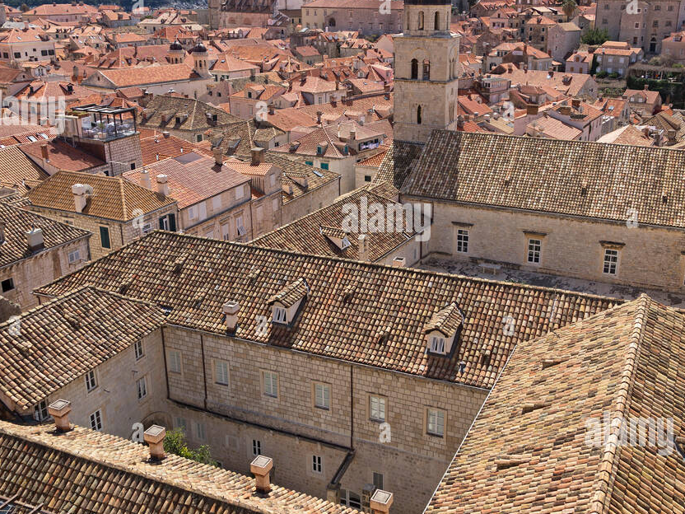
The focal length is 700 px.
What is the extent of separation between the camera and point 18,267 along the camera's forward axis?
3059 centimetres

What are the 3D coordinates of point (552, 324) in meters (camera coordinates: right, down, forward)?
(5.94, 1.90, 19.54)

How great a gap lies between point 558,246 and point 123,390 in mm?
19954

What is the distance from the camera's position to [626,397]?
12.8 meters

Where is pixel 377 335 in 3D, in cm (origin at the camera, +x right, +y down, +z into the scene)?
(105, 234, 2085)

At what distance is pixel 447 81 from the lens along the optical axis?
38938mm

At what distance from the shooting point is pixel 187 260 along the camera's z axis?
25.5m

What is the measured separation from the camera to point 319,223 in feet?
112

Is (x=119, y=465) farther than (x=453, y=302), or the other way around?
(x=453, y=302)

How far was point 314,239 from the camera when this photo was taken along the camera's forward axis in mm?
32897

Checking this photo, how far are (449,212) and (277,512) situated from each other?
74.3 feet

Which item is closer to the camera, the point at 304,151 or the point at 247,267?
the point at 247,267

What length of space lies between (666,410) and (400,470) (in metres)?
9.67

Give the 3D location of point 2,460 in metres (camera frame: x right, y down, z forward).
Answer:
(-7.43, 4.46, 15.85)

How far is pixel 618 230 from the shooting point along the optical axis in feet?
99.8

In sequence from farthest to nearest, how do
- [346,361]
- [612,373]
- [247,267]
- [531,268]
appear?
[531,268] > [247,267] > [346,361] > [612,373]

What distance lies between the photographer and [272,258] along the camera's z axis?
80.1 ft

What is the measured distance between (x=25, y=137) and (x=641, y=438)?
176 ft

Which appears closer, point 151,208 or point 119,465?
point 119,465

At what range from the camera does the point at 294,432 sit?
22.3 meters

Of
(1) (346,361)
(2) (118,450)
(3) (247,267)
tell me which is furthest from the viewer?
(3) (247,267)

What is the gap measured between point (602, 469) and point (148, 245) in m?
19.8

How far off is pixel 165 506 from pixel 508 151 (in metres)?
25.6
